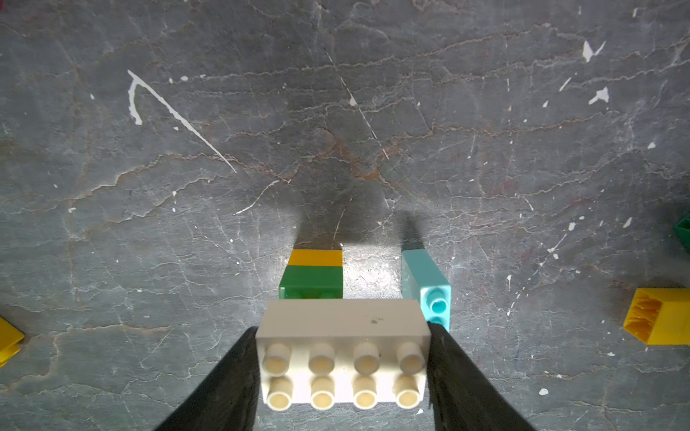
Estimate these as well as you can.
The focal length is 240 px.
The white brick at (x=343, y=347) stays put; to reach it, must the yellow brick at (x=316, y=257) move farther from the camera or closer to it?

closer

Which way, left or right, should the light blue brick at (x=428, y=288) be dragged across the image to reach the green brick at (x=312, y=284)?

left

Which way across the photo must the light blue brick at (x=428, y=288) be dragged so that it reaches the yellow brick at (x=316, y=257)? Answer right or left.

left

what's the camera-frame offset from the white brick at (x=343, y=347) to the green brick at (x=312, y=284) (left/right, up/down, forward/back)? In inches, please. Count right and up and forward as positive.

[-0.6, 0.4, 1.4]

